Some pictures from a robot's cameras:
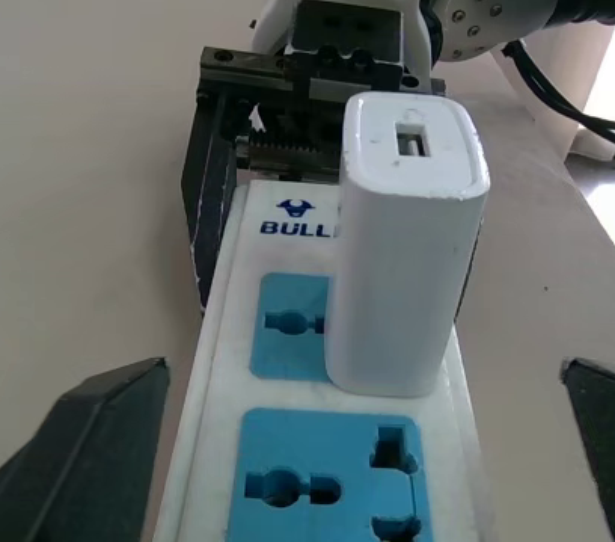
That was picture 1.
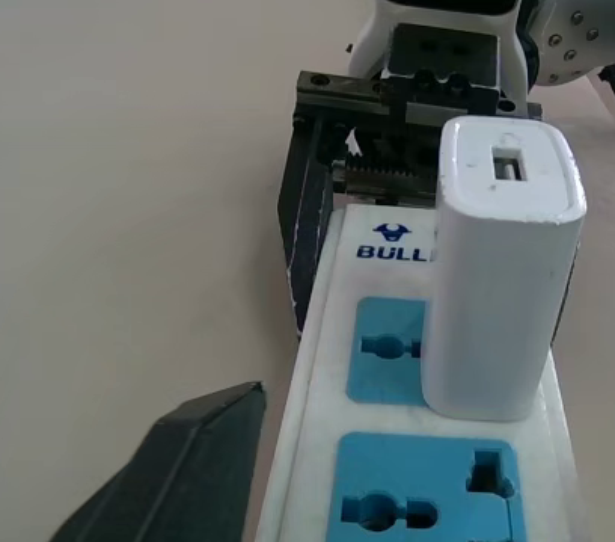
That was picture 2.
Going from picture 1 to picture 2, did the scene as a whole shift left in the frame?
no
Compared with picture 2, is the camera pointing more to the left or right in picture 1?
right
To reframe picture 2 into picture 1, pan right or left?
right
